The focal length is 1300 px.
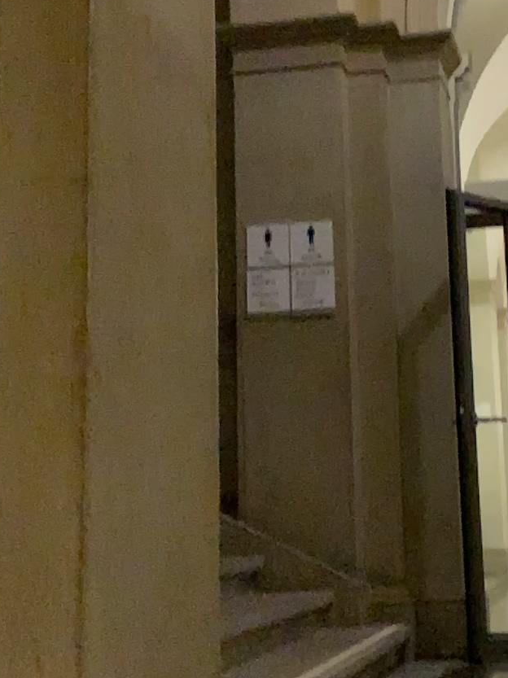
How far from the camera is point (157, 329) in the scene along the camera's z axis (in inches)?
97.3

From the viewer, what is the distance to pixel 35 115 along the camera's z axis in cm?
213

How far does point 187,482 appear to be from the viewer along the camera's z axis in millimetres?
2563

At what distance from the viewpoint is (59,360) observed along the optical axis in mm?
2073

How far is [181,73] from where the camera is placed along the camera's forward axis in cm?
268

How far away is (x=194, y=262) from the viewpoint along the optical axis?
2.65 metres

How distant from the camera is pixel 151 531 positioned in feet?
7.83

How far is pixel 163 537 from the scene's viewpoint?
2443mm
